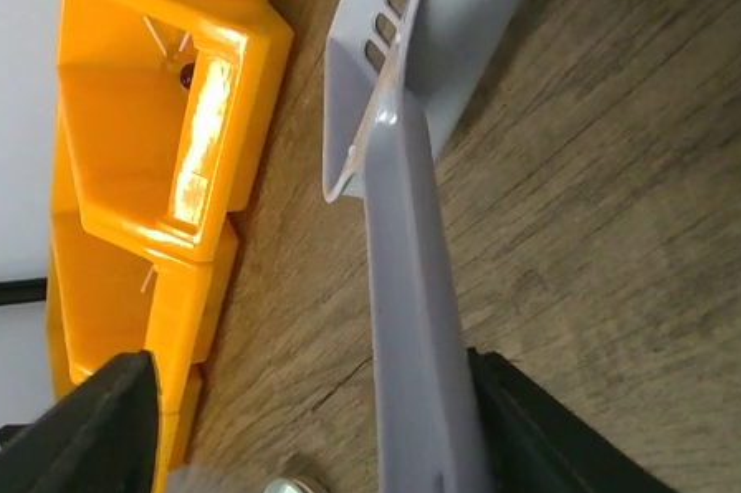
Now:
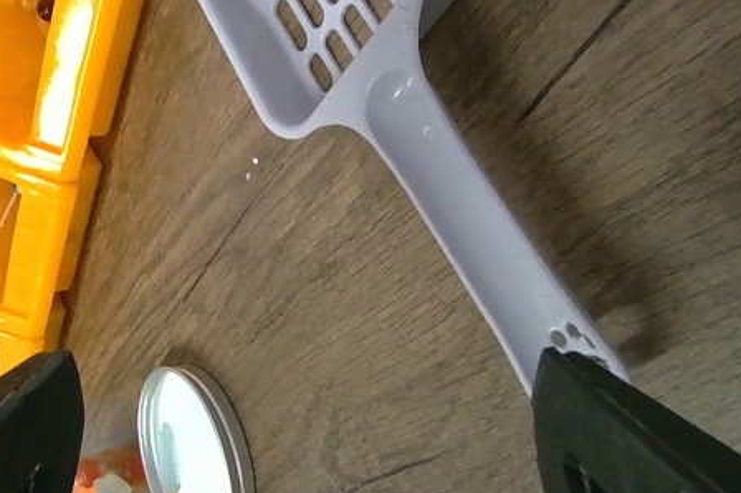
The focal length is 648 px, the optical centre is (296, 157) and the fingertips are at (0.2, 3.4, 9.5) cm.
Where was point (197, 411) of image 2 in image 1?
out of view
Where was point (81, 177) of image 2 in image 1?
[217, 256]
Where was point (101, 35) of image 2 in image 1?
[238, 114]
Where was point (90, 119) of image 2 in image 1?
[225, 199]
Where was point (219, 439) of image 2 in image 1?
out of view
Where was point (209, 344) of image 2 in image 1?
[336, 468]
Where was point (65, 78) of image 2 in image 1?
[201, 157]
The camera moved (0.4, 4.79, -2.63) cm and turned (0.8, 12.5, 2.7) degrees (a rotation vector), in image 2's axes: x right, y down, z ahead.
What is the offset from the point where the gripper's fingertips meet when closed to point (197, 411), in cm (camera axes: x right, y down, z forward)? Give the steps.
Match in image 1: out of view, so can't triangulate
Depth by eye: about 28.5 cm
Right of the camera = (x - centre x) * depth / focal length = (197 - 296) * 28.5 / 648 = -4.4 cm
Down from the camera = (y - centre y) * depth / focal length = (411 - 157) * 28.5 / 648 = 11.2 cm
Offset = (right, down, depth) - fingertips = (-4.4, 11.2, 28.5) - (0.2, 3.4, 9.5) = (-4.6, 7.8, 19.0) cm
Between the fingers? no
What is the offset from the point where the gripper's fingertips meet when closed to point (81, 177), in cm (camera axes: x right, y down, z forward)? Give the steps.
Match in image 1: (217, 256)
Lens distortion: small
Without the rotation = (217, 256) rotated by (-0.8, -12.5, -2.7) degrees = (72, 278)
Parallax in y = 278 - 177 = 101 px
Pixels from centre = 278 - 157 = 121 px
Depth = (focal length * move down - pixels from centre * move ahead) / parallax = (648 * 4.79 - 121 * (-2.63)) / 101 = (3103.92 - (-318.23)) / 101 = 3422.15 / 101 = 33.9 cm
Right of the camera = (x - centre x) * depth / focal length = (81 - 296) * 33.9 / 648 = -11.2 cm
Down from the camera = (y - centre y) * depth / focal length = (177 - 157) * 33.9 / 648 = 1.0 cm
Offset = (right, down, depth) - fingertips = (-11.2, 1.0, 33.9) - (0.2, 3.4, 9.5) = (-11.4, -2.4, 24.4) cm
Between the fingers? no
